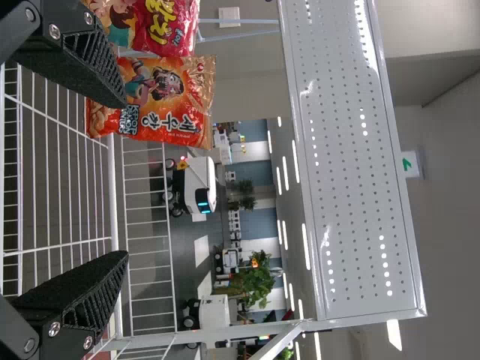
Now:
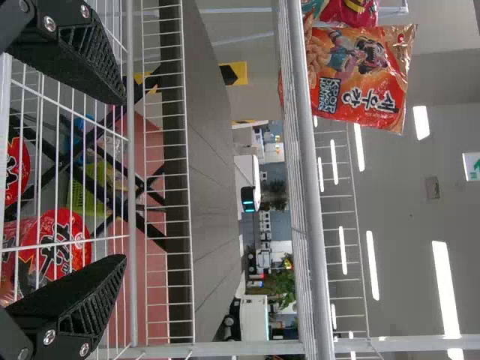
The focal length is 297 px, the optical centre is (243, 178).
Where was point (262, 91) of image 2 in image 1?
[229, 93]
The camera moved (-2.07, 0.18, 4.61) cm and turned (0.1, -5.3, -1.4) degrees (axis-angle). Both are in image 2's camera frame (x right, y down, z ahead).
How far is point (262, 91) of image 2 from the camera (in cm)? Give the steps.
In image 1: (229, 93)
Lens distortion: small
Without the rotation = (229, 93) rotated by (-0.1, 5.3, 1.4) degrees = (259, 94)
Disparity in x = 259 - 262 = -3 px, too small to triangulate
Estimated depth ≈ 181.2 cm
